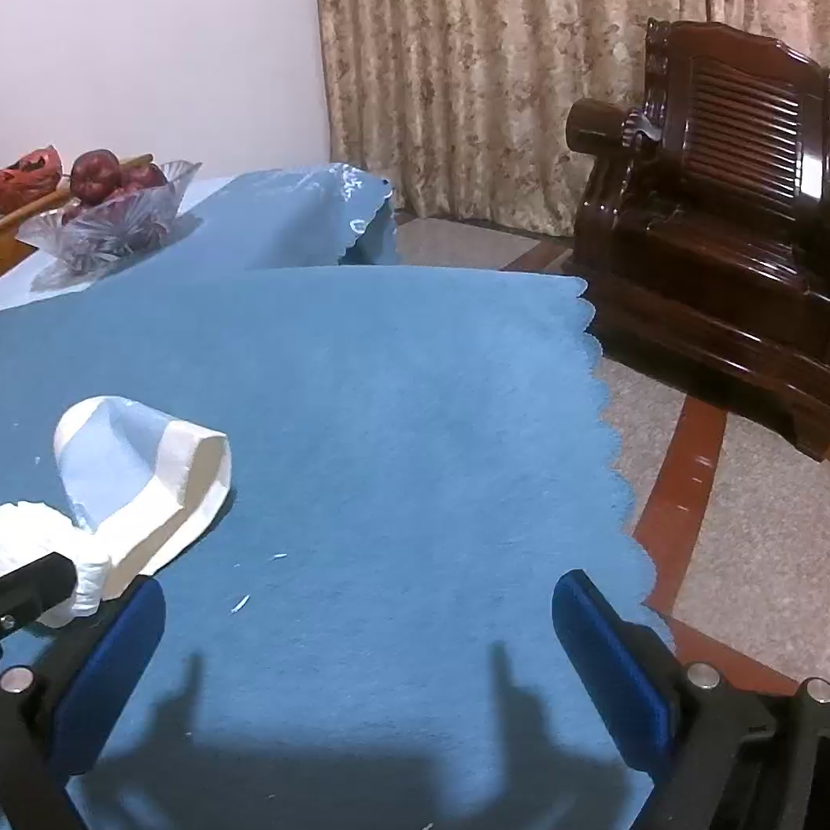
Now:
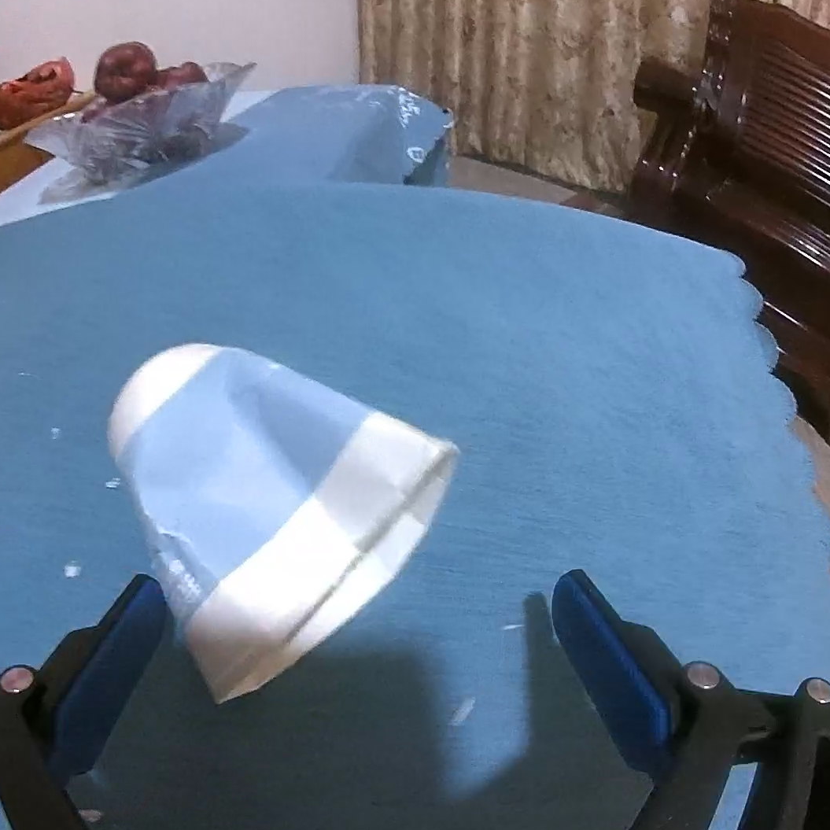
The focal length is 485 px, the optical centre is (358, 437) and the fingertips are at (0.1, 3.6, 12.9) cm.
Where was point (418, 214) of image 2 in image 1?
[309, 285]
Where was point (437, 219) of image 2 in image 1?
[323, 287]
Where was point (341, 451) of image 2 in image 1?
[158, 446]
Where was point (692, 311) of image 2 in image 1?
[511, 333]
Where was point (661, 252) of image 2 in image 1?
[493, 287]
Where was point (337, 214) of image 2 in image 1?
[249, 291]
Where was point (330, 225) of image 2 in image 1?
[236, 307]
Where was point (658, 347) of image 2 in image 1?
[464, 366]
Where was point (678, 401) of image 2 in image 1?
[466, 406]
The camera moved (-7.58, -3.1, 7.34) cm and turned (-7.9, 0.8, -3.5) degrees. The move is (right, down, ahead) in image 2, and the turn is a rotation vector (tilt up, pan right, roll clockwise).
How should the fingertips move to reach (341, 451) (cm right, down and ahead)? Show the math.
Match in image 1: (158, 446)
Lens distortion: too large to triangulate
Depth ≈ 11.2 cm
Right of the camera = (x - centre x) * depth / focal length = (341 - 358) * 11.2 / 485 = -0.4 cm
Down from the camera = (y - centre y) * depth / focal length = (451 - 437) * 11.2 / 485 = 0.3 cm
Offset = (right, down, depth) - fingertips = (-0.4, 0.3, 11.2) - (0.1, 3.6, 12.9) = (-0.5, -3.3, -1.7) cm
Would the fingertips close on that exact spot? no
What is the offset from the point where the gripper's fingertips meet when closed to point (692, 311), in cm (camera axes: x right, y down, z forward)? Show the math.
Match in image 1: (511, 333)
Lens distortion: too large to triangulate
Depth ≈ 19.5 cm
Right of the camera ≈ 16.8 cm
Down from the camera ≈ -6.3 cm
Offset = (right, down, depth) - fingertips = (16.8, -6.3, 19.5) - (0.1, 3.6, 12.9) = (16.7, -9.9, 6.6) cm
Would the fingertips close on that exact spot? no
